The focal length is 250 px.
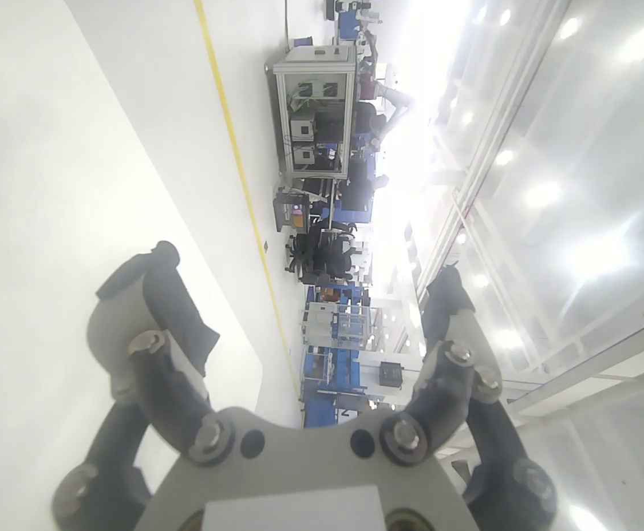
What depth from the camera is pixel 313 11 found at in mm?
4405

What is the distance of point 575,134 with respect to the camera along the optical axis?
384.8cm

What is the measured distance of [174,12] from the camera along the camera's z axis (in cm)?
128.9

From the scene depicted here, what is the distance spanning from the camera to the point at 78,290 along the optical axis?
0.24 m

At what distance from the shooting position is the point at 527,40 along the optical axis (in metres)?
4.33

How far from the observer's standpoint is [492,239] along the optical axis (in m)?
5.46

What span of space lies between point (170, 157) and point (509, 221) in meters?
5.81

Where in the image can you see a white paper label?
(293, 525)

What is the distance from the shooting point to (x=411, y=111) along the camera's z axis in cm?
313.7

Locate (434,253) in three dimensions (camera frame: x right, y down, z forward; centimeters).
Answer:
(290.1, -33.2, 672.1)

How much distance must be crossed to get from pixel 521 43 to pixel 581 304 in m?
4.40

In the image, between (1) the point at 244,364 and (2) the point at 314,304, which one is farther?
(2) the point at 314,304

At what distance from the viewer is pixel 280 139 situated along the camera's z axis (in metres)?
3.17

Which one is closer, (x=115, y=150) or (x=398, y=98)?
(x=115, y=150)

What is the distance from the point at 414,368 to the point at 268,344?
16.241ft

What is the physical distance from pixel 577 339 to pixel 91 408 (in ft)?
19.17

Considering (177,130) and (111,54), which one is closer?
(111,54)

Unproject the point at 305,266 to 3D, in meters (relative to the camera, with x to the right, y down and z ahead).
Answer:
(-0.309, 0.008, 4.499)
